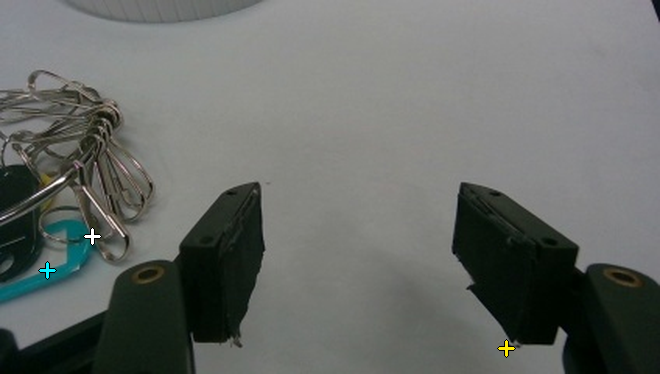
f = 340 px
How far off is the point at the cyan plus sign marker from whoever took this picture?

In this image, the depth of the point at the cyan plus sign marker is roughly 0.111 meters.

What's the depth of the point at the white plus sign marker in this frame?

The scene depth at the point at the white plus sign marker is 0.117 meters.

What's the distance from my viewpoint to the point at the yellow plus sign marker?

The depth of the point at the yellow plus sign marker is 0.114 meters.

